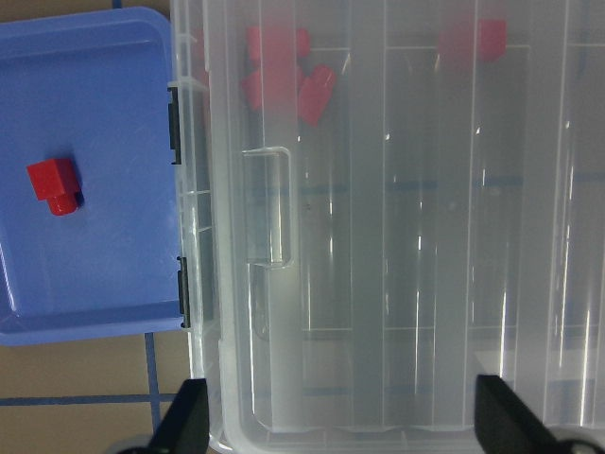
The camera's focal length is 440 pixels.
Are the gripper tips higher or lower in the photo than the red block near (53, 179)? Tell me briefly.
The gripper tips are lower in the photo.
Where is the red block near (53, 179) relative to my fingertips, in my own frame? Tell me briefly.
To get to the red block near (53, 179): 27.3 centimeters left, 7.7 centimeters up and 30.0 centimeters forward.
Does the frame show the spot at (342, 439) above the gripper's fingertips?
No.
